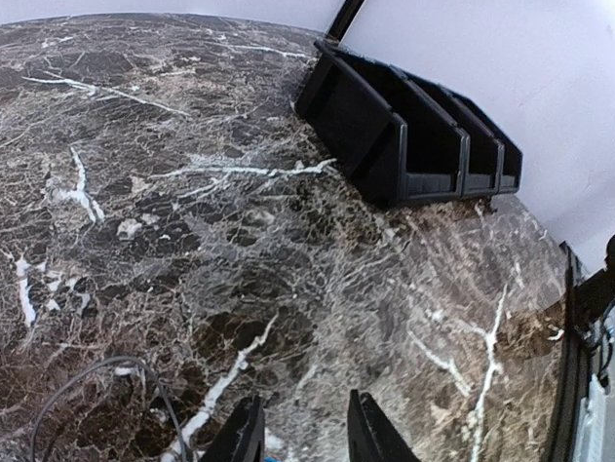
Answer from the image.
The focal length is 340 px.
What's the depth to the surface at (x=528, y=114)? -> Approximately 54.4 centimeters.
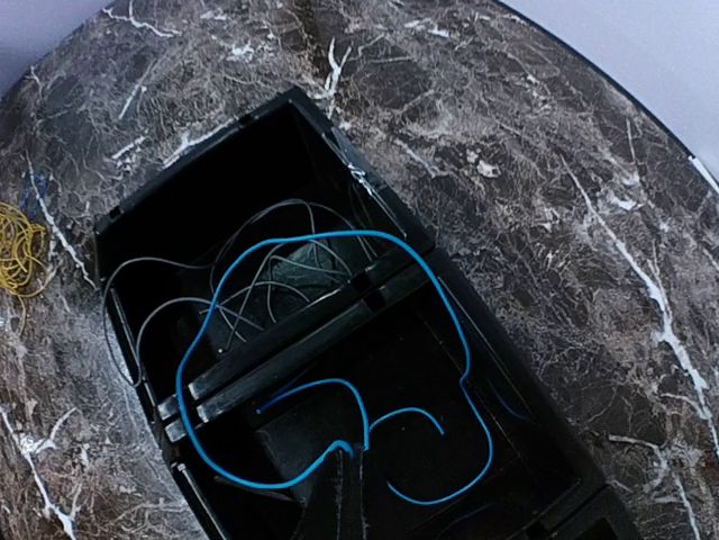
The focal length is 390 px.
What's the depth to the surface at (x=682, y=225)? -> Approximately 21.3 centimeters.
